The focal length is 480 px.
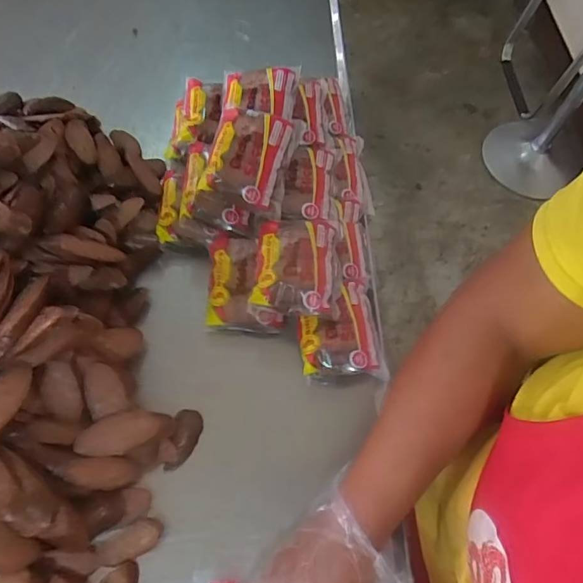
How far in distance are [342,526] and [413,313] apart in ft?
3.684

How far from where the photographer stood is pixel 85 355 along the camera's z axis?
54.4cm

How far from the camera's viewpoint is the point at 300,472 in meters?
0.580

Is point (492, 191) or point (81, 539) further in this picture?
point (492, 191)

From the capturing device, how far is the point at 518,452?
0.337 meters

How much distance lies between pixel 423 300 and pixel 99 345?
1199 millimetres

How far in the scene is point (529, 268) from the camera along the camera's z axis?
1.251ft

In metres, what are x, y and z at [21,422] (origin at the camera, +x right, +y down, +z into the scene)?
(-0.284, 0.137, 0.512)

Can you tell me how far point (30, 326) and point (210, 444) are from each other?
24.3cm

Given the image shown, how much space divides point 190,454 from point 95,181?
0.417 metres

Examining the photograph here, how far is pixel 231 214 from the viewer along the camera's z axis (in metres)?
0.636

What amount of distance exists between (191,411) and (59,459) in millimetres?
148

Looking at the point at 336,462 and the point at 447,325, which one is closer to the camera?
the point at 447,325

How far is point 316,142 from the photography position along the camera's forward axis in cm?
70.5

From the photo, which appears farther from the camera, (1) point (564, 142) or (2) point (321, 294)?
(1) point (564, 142)

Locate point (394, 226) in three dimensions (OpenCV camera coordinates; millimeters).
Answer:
(379, -239, 1728)

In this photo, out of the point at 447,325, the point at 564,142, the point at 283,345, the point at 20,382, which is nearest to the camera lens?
the point at 447,325

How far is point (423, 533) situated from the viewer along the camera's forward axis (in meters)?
0.604

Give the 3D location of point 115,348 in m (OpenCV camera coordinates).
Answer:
(-0.213, 0.068, 0.583)

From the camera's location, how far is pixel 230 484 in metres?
0.572

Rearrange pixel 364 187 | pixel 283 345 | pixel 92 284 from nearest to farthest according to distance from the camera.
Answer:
pixel 92 284
pixel 283 345
pixel 364 187

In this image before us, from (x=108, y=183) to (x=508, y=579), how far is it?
666mm

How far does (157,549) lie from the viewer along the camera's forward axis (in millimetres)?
533
